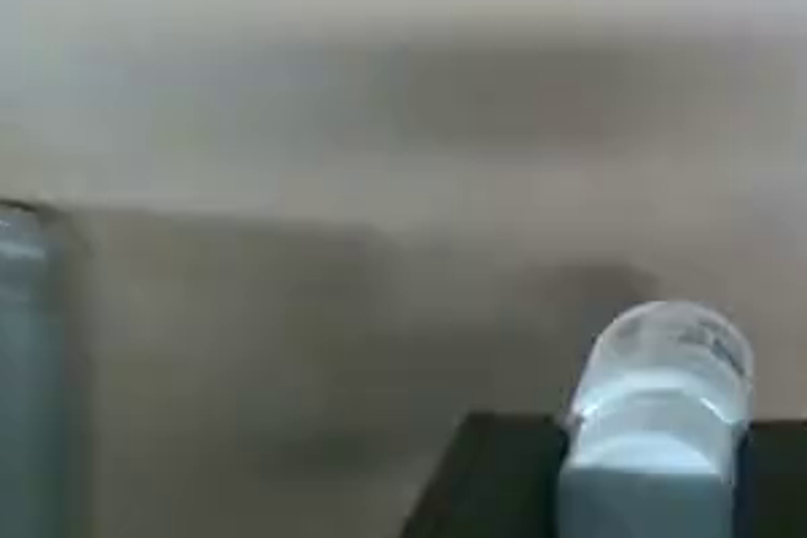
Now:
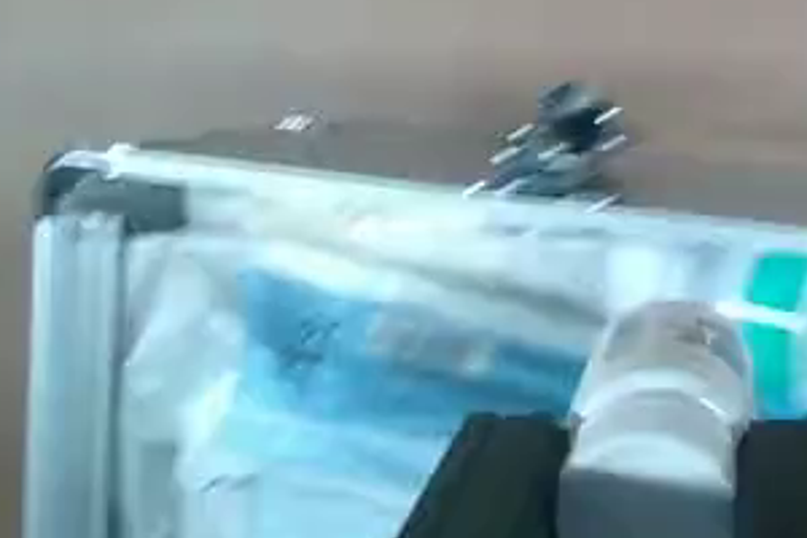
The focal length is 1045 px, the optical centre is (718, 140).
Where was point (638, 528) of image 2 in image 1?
moved
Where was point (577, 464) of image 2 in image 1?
on the gripper
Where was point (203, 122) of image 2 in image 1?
out of view
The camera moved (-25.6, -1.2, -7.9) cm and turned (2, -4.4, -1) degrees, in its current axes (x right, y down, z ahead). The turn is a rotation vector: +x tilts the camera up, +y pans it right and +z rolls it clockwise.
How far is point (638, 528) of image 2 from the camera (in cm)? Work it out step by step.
Match in image 1: it moved, so can't triangulate
Estimated depth ≈ 12.8 cm
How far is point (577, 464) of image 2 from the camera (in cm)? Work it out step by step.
Match in image 1: it moves with the camera, so can't triangulate
Estimated depth ≈ 12.8 cm
